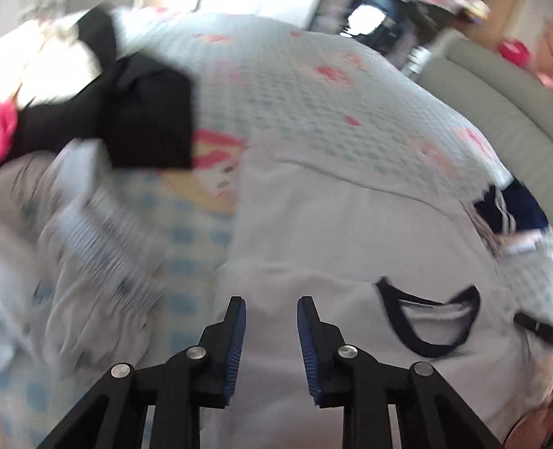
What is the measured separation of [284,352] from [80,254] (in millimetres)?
126

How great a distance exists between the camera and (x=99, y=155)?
13.6 centimetres

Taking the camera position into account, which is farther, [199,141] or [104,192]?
[199,141]

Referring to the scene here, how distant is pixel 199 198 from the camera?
8.23 inches

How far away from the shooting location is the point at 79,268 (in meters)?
0.097

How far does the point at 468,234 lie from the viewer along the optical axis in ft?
1.121

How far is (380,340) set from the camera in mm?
160

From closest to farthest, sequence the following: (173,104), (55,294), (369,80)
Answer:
(55,294) → (173,104) → (369,80)

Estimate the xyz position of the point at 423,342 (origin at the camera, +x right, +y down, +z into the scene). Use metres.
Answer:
(0.124, 0.096, 0.169)

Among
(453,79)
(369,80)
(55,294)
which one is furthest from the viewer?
(453,79)

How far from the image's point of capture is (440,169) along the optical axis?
19.35 inches

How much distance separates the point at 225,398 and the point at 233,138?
273 mm

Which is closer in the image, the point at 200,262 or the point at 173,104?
the point at 200,262

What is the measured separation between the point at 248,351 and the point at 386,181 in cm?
30.1

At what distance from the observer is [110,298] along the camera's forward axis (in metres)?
0.104

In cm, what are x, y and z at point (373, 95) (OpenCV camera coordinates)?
(29.2, -38.9, 65.4)

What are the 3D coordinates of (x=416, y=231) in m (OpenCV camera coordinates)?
(0.174, 0.007, 0.283)

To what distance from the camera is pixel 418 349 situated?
0.539 ft

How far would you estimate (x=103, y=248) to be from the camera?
0.111 m

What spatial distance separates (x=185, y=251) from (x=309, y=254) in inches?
3.82

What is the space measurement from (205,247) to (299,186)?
4.94 inches

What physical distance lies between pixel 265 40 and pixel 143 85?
626mm

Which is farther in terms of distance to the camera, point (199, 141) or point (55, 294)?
point (199, 141)
